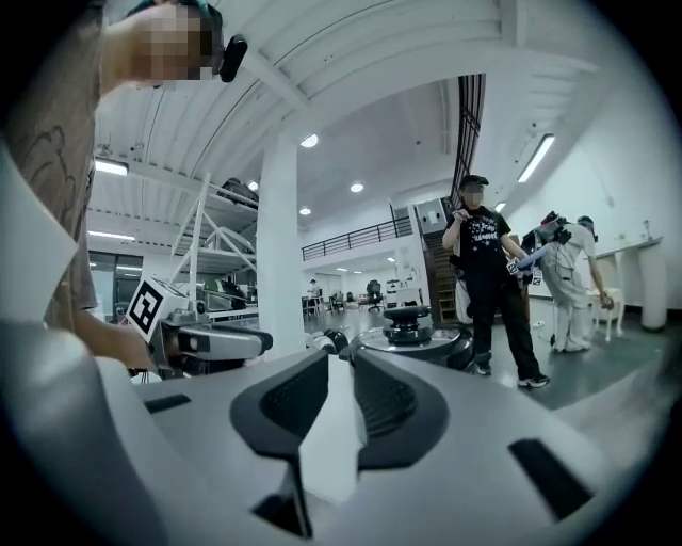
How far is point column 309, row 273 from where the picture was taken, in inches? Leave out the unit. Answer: 312.4
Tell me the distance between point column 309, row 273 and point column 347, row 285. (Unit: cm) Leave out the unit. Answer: 200.2
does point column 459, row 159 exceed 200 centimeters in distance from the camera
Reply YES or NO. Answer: YES
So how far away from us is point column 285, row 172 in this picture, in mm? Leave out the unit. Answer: 1263
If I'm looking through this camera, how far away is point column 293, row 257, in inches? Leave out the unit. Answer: 47.8
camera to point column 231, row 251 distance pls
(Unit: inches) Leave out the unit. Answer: 43.2
